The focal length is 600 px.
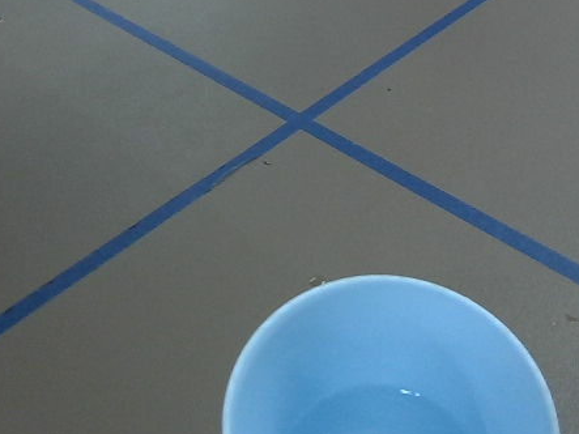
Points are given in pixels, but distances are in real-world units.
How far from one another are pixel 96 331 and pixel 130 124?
5.55 inches

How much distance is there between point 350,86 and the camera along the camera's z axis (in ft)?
1.20

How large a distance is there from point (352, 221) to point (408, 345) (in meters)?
0.12

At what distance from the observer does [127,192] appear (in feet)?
1.04

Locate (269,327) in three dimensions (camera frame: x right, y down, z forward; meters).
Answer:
(-0.005, 0.028, 0.156)

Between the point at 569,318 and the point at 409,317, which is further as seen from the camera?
the point at 569,318

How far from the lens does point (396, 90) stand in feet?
1.18

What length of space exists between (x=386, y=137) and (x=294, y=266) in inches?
3.96

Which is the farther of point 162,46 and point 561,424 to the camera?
point 162,46

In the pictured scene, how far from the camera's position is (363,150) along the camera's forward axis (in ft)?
1.07

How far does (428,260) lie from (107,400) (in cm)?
14.6

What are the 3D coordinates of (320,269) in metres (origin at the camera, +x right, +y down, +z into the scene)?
(0.014, 0.024, 0.273)

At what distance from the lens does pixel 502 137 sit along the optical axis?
32.4 centimetres

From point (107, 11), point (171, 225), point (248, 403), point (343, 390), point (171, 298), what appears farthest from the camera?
point (107, 11)

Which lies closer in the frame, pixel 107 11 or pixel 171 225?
pixel 171 225

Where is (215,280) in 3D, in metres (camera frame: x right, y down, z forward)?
(-0.033, 0.029, 0.274)

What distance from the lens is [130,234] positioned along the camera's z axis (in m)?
0.30

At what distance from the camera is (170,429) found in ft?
0.75

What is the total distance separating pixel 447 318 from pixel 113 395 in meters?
0.14

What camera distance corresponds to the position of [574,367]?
0.23 meters

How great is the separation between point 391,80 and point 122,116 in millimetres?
164

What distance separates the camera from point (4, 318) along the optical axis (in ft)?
0.88

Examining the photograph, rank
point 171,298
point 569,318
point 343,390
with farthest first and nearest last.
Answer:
point 171,298 > point 569,318 > point 343,390
